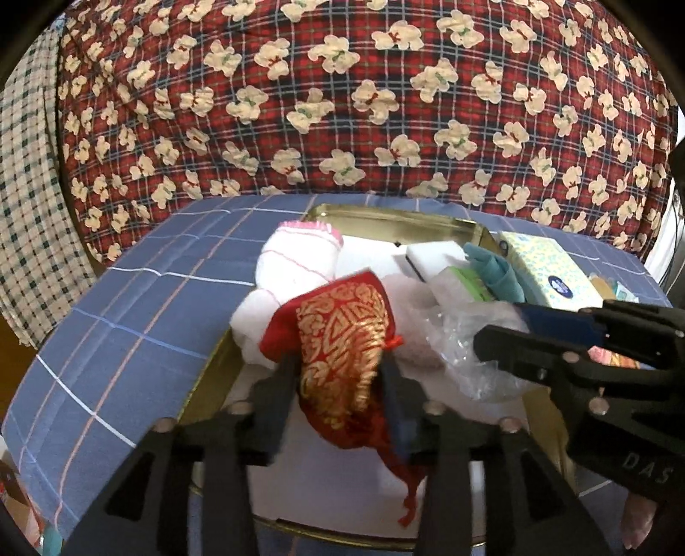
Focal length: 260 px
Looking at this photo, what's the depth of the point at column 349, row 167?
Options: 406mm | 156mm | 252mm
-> 406mm
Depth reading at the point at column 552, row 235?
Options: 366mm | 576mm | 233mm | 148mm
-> 366mm
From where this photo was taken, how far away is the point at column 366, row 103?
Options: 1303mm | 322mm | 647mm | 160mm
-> 322mm
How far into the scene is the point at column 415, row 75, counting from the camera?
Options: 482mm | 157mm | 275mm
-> 275mm
